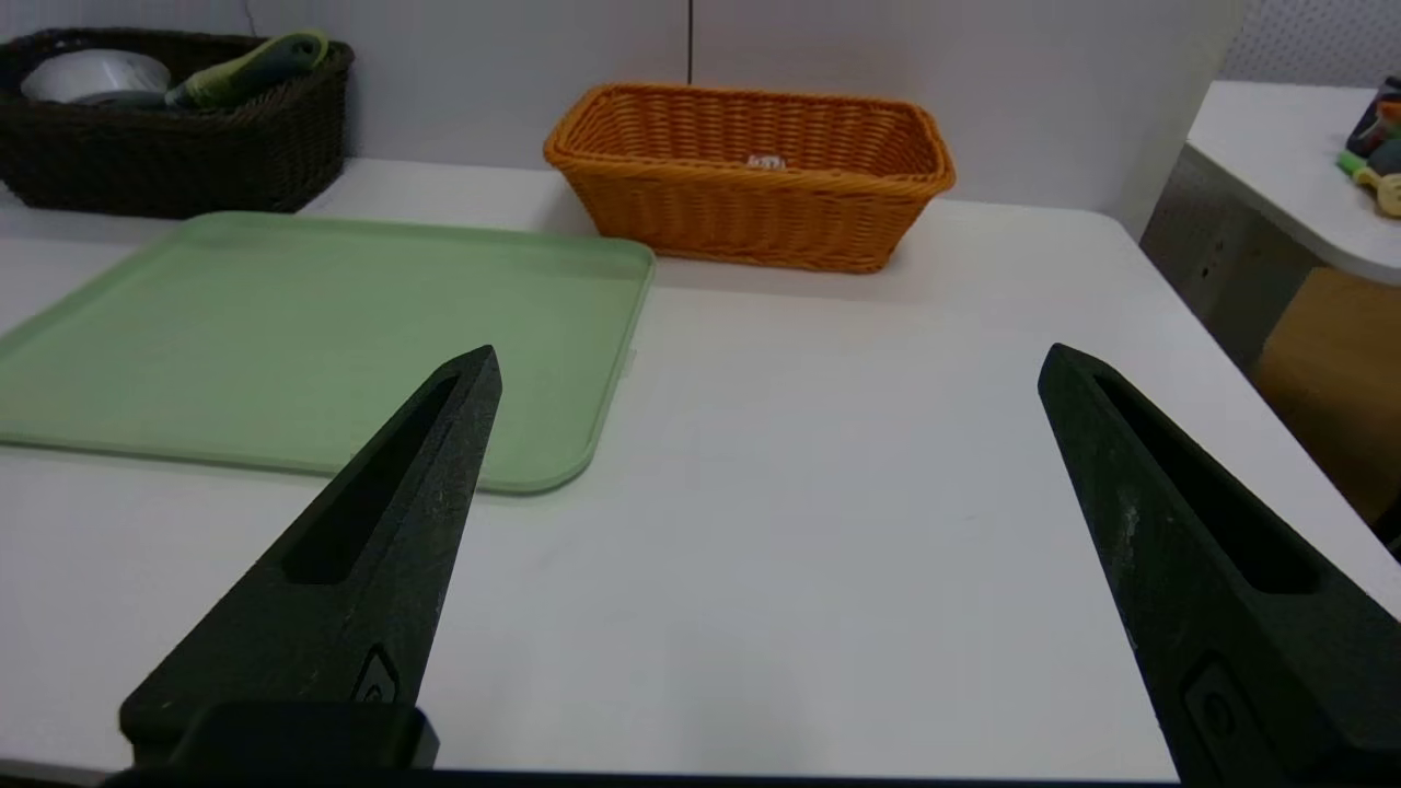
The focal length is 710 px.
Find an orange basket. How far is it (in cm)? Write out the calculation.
Location: (741, 176)
Edges: (551, 163), (944, 191)
Apparent span = sqrt((944 - 551)**2 + (191 - 163)**2) = 394 px
Physical span ~ 26.6 cm
Depth = focal length * physical span / apparent span = 710 * 26.6 / 394 = 47.9 cm
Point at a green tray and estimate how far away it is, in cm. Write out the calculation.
Location: (235, 354)
Edges: (25, 323), (621, 370)
Apparent span = sqrt((621 - 25)**2 + (370 - 323)**2) = 598 px
Physical span ~ 38.3 cm
Depth = focal length * physical span / apparent span = 710 * 38.3 / 598 = 45.5 cm
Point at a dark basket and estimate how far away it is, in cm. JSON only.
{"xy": [138, 162], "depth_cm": 54.3}
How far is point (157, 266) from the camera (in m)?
0.52
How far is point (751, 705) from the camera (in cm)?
27.6
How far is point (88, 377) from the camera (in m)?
0.42
